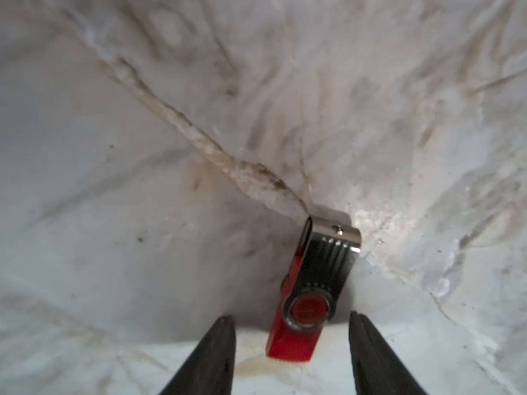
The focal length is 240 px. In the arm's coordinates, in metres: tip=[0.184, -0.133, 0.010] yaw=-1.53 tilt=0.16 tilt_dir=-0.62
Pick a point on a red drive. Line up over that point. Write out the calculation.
Red drive: pixel (327, 250)
Spot straight below the gripper: (293, 327)
Offset right in the image: about 0.010 m
Offset up in the image: about 0.035 m
Image right, in the arm's axes = (cos(yaw), sin(yaw)) = (cos(-1.53), sin(-1.53)) = (0.041, -0.999)
Image up, in the arm's axes = (-sin(yaw), cos(yaw)) = (0.999, 0.041)
Move = offset right * image right + offset up * image up = 0.010 * (0.041, -0.999) + 0.035 * (0.999, 0.041) = (0.035, -0.009) m
Target = tip + move = (0.184, -0.133) + (0.035, -0.009) = (0.219, -0.142) m
Length of the move = sqrt(0.035^2 + (-0.009)^2) = 0.036 m
Lined up to begin with (within 0.02 m)? 0.036 >= 0.02, so no
